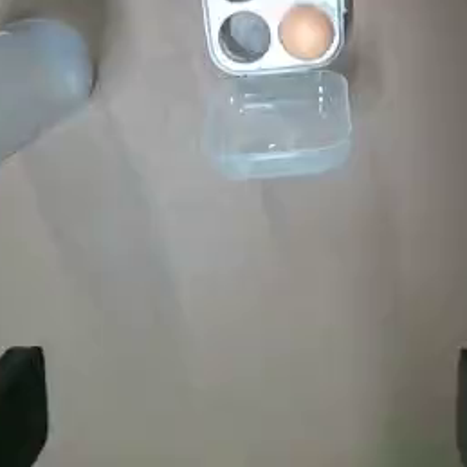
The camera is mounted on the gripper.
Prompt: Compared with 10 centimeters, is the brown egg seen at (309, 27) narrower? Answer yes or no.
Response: yes

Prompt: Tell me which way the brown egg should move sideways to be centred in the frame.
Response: left

